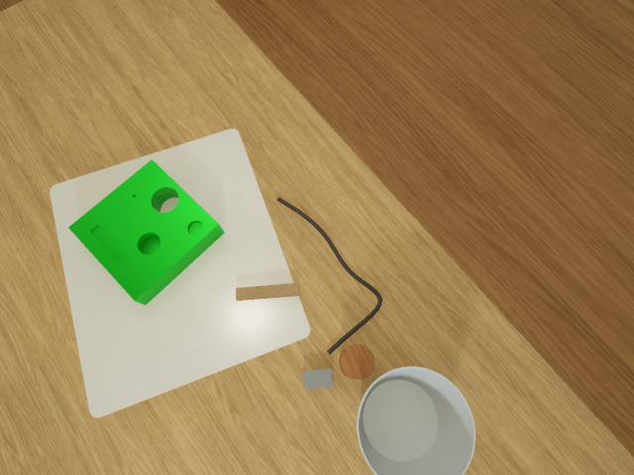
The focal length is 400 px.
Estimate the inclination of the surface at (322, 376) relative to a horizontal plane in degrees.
0 degrees
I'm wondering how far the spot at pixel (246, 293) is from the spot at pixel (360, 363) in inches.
7 in
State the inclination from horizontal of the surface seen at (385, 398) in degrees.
0 degrees
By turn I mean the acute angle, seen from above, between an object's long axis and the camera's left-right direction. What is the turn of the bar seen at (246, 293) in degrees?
5 degrees
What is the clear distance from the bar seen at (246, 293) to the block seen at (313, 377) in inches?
4 in
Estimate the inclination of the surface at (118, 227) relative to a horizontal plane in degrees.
0 degrees
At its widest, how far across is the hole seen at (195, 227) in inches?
1 in
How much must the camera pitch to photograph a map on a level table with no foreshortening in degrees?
19 degrees
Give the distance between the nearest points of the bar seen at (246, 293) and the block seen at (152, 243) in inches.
3 in
